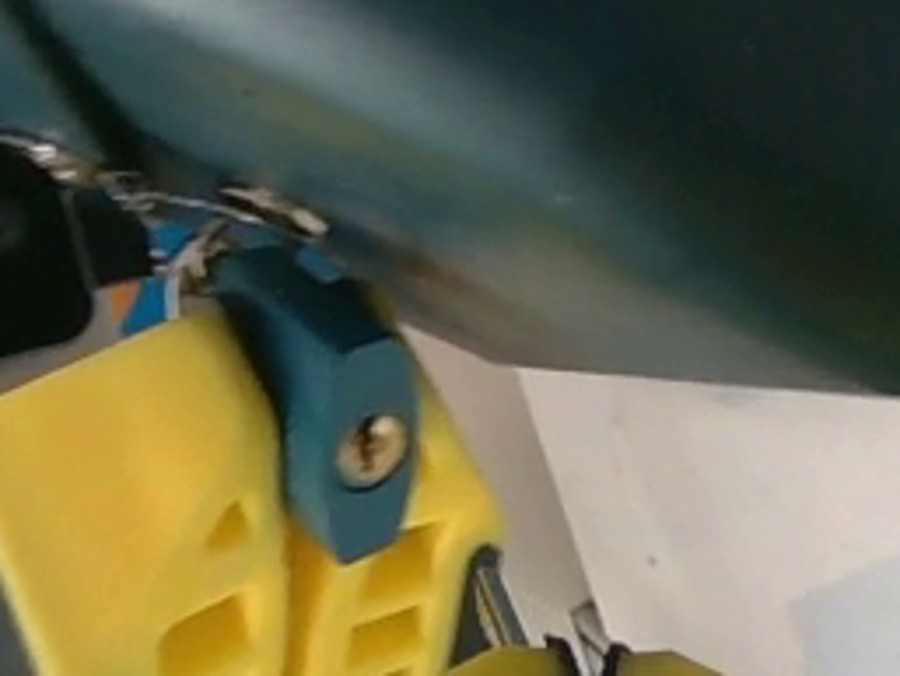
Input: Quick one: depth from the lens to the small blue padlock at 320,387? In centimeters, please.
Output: 13.1 cm
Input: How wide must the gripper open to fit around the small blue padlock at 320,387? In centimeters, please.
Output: 1.4 cm
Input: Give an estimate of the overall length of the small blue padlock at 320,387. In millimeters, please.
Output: 32 mm
